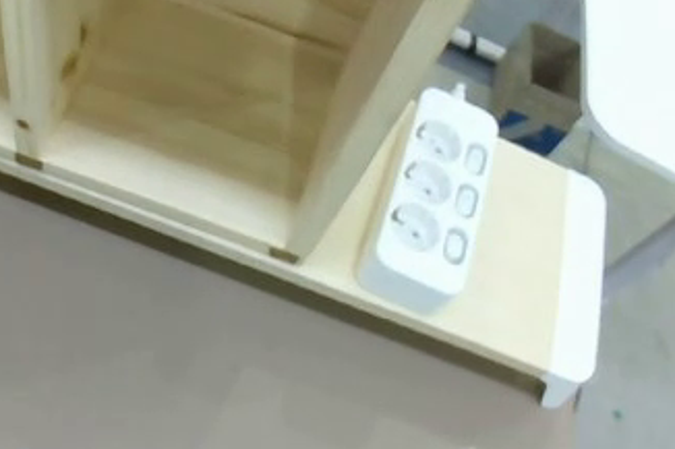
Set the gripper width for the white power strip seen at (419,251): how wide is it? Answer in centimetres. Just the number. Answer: 7.4
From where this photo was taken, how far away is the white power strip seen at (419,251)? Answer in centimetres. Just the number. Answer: 50.2
